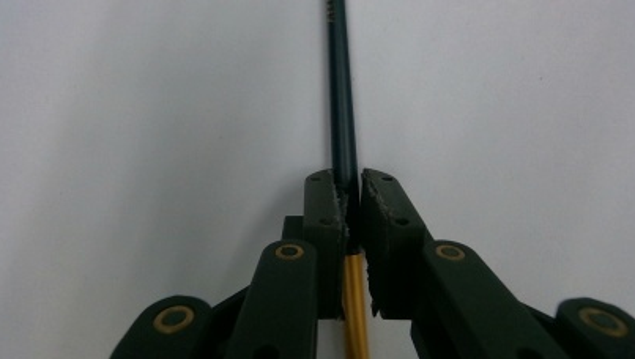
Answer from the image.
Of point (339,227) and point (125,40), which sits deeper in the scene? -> Point (125,40).
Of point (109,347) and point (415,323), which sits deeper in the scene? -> Point (109,347).
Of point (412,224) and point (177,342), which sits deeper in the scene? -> Point (412,224).
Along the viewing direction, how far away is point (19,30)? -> 11.3 cm.
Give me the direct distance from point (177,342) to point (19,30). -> 12.4 cm.
